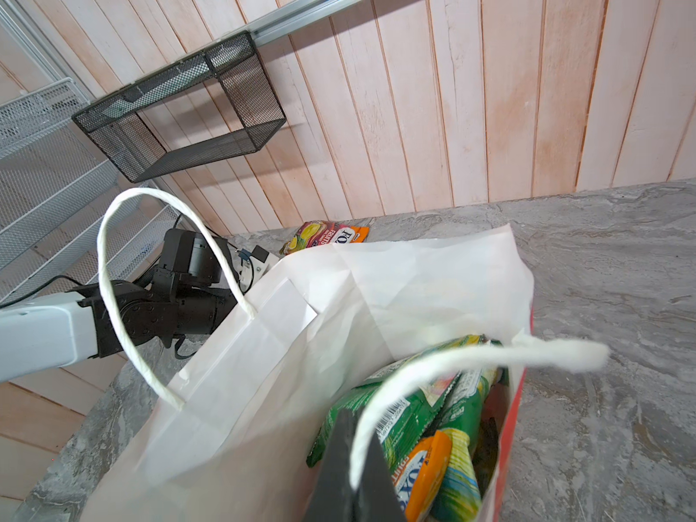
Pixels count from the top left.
farther object (the spot at 640,347 | the spot at 245,44) = the spot at 245,44
measured depth of the spot at 427,443 = 19.3 centimetres
distance the spot at 98,323 to the spot at 640,347 = 57.0 centimetres
the spot at 372,478 distance from viewpoint = 6.5 centimetres
